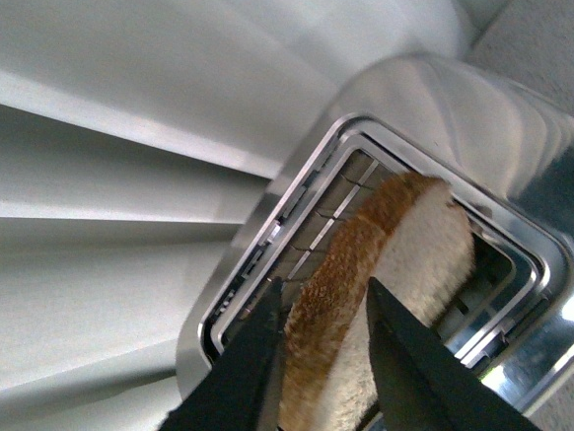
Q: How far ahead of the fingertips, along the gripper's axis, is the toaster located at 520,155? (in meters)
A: 0.067 m.
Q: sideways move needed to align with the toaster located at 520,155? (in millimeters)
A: 86 mm to the right.
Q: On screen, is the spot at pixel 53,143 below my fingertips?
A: No.
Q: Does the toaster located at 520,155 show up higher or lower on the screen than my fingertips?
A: Higher.
